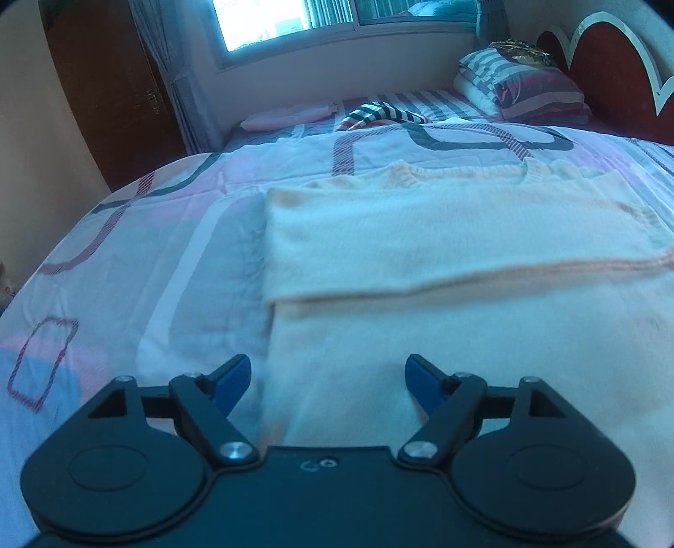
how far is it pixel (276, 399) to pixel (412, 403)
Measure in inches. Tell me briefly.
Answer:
Best guess: 2.7 inches.
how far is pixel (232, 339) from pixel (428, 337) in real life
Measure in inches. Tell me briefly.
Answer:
~4.8 inches
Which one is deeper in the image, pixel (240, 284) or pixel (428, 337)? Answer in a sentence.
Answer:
Pixel (240, 284) is farther.
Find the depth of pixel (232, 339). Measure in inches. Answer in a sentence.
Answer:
I'd estimate 7.7 inches.
